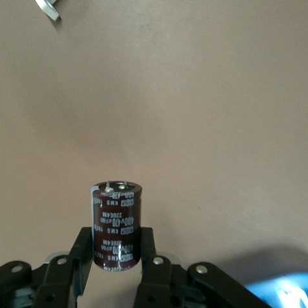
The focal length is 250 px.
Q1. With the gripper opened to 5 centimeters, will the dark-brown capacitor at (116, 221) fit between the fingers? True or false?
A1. true

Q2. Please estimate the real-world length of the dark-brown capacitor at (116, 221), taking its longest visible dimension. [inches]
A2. 2.0

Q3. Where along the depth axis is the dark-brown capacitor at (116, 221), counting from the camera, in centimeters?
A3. 13.4

